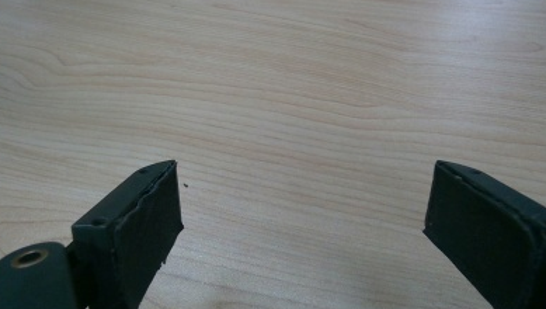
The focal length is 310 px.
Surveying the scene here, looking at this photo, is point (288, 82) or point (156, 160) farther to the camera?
point (288, 82)

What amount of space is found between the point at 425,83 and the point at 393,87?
22 mm

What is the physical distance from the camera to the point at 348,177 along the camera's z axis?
15.2cm

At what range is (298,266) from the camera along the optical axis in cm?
12.6

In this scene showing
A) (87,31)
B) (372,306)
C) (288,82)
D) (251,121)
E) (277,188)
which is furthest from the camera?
(87,31)

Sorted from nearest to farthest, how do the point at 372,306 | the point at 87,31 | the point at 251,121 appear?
the point at 372,306
the point at 251,121
the point at 87,31

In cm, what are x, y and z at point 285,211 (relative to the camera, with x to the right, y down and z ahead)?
(0.6, 2.6, 14.2)

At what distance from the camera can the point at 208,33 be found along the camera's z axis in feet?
0.78

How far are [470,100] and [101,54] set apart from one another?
0.832ft

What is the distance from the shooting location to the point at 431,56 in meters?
0.21

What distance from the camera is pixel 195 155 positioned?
0.16 metres

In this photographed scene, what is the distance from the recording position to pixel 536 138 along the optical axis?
162 millimetres

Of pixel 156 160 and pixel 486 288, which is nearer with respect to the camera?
pixel 486 288

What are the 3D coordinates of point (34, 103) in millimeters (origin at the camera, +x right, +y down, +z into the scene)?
(-153, -33, 195)

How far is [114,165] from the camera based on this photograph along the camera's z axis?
162 millimetres

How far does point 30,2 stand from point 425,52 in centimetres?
34.6

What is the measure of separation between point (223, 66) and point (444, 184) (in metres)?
0.16

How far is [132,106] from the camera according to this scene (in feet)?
0.62

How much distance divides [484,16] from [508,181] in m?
0.16

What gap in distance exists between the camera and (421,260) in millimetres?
125

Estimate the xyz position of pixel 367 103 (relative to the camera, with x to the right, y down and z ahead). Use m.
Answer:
(0.057, -0.031, 0.184)

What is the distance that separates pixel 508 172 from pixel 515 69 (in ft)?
0.30
